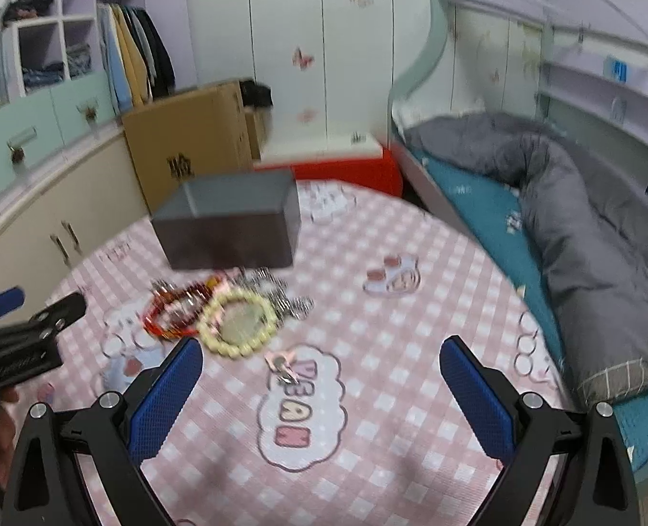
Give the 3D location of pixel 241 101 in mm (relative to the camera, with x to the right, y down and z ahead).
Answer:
(-369, -719, 1149)

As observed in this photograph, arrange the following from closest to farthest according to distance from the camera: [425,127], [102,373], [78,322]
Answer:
[102,373] → [78,322] → [425,127]

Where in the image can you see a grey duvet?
(584, 211)

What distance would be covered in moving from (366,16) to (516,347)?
1751 mm

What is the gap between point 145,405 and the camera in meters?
0.07

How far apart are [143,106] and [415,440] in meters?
1.35

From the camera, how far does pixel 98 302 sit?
0.874 feet

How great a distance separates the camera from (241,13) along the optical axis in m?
1.15

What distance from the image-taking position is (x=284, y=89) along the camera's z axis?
1.48 meters

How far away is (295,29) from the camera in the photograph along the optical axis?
4.091 ft

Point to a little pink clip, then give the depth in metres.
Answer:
(283,363), 0.209 metres

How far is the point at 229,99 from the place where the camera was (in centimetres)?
96.9

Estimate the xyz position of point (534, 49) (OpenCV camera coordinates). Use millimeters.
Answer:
(1445, -1437, 1214)

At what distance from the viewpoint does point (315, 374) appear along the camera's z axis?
0.20m

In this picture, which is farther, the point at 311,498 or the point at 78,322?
the point at 78,322

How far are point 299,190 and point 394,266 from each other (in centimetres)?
19.6

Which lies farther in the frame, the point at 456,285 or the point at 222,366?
the point at 456,285

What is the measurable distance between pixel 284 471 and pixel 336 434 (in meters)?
0.04

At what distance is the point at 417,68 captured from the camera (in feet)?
4.59
